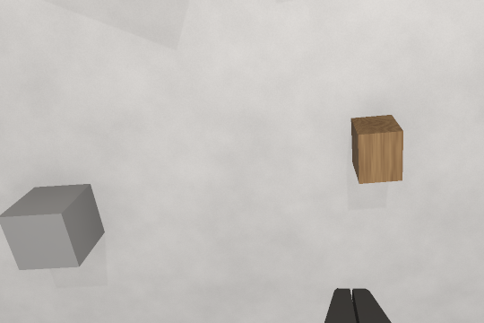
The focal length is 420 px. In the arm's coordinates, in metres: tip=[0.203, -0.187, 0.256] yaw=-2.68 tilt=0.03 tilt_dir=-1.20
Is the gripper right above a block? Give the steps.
Block: at (377, 149)
Spot straight below the gripper: (318, 117)
Gap right in the image ≈ 0.034 m
Gap up in the image ≈ -0.010 m
Image right, in the arm's axes = (cos(yaw), sin(yaw)) = (cos(-2.68), sin(-2.68)) = (-0.895, -0.445)
Image up, in the arm's axes = (-sin(yaw), cos(yaw)) = (0.445, -0.895)
Move = gap right · image right + gap up · image up = 0.034 · (-0.895, -0.445) + (-0.010) · (0.445, -0.895) = (-0.035, -0.006) m
Target = tip + move = (0.203, -0.187) + (-0.035, -0.006) = (0.168, -0.193) m
Distance to move = √((-0.035)² + (-0.006)²) = 0.036 m
Lined up (within 0.02 m)? 0.036 ≥ 0.02, so no
